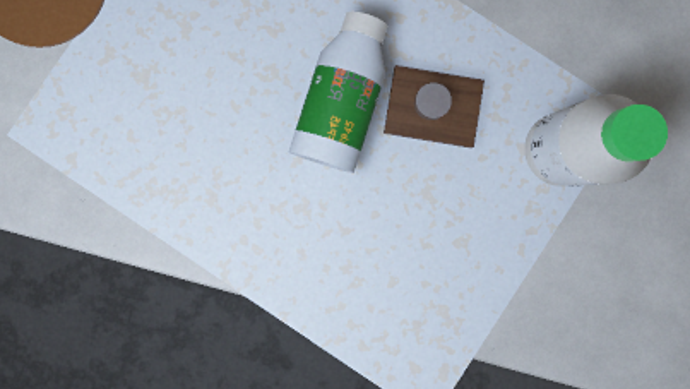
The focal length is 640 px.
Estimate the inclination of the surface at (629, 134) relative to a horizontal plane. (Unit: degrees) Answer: 0 degrees.
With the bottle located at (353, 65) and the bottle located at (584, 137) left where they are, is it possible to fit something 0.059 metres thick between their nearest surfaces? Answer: Yes.
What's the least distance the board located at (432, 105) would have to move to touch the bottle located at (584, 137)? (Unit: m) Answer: 0.037 metres.
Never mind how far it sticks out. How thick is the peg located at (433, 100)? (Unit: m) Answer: 0.024 metres.
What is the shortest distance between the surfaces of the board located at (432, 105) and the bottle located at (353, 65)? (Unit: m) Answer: 0.010 metres.
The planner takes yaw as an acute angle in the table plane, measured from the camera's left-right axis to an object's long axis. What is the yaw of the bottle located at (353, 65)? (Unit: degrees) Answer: 72 degrees.
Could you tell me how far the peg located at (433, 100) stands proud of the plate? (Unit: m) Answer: 0.012 metres.
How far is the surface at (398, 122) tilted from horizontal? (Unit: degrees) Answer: 0 degrees.
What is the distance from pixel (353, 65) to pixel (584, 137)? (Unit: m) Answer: 0.147 metres.
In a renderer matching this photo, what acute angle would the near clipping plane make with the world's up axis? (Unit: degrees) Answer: 89 degrees.
